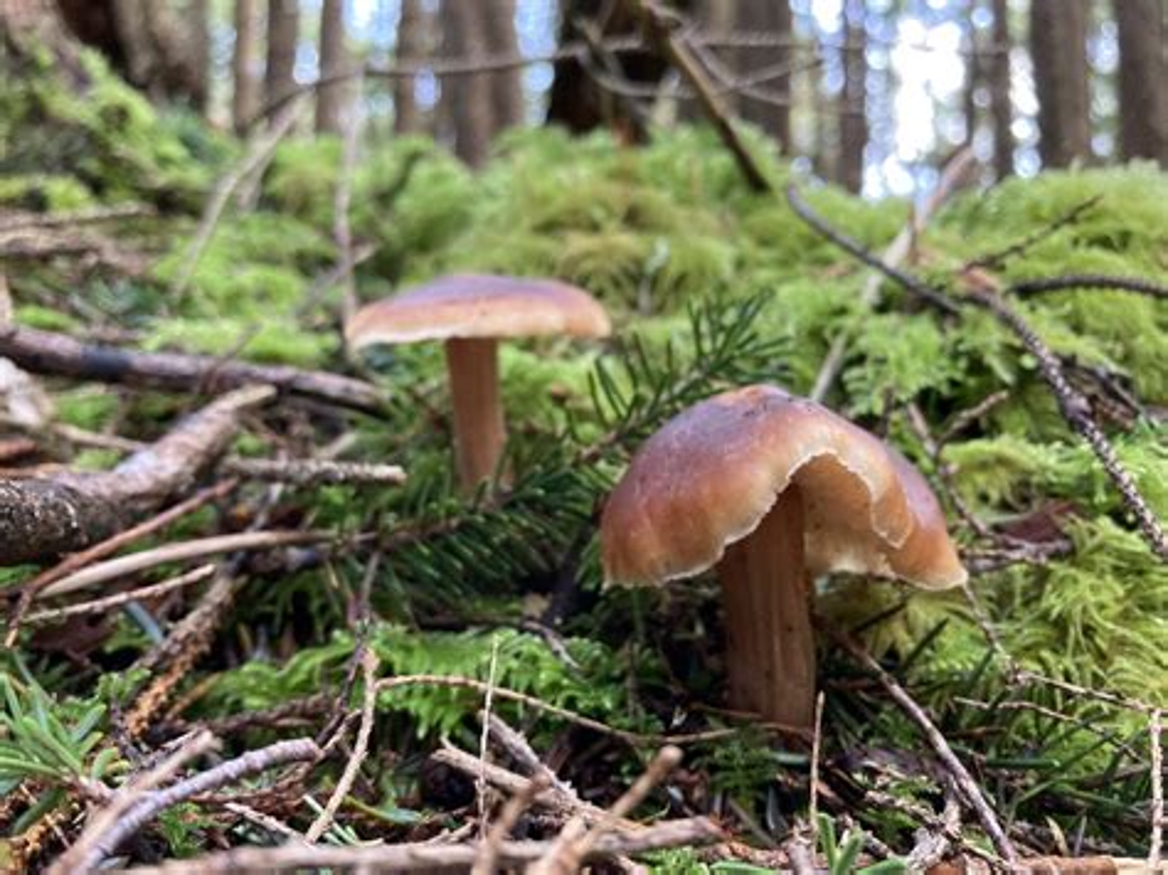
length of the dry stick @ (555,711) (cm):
7.7
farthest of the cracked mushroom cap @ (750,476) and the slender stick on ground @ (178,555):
slender stick on ground
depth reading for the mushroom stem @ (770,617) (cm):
28.3
